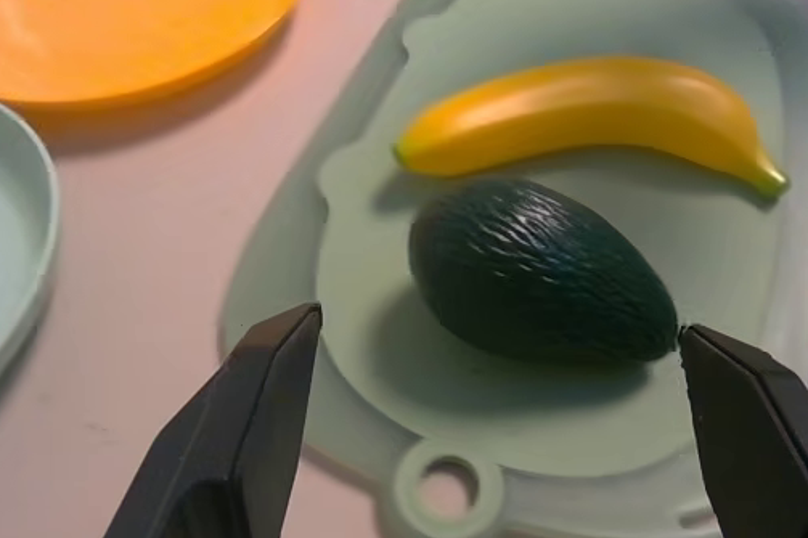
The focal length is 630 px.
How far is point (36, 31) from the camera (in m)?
0.323
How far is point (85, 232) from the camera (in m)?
0.263
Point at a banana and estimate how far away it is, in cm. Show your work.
Location: (664, 106)
Edge pixels: (427, 109), (755, 130)
Span in pixels = √((755 − 427)² + (130 − 109)²) = 329 px
Actual span ≈ 13.6 cm
Distance = focal length × actual span ÷ span in pixels = 630 × 13.6 ÷ 329 = 26.0 cm
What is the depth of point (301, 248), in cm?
25.5
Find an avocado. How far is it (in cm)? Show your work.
Location: (521, 269)
Edge pixels: (410, 256), (665, 288)
Span in pixels = √((665 − 410)² + (288 − 256)²) = 257 px
Actual span ≈ 8.2 cm
Distance = focal length × actual span ÷ span in pixels = 630 × 8.2 ÷ 257 = 20.1 cm
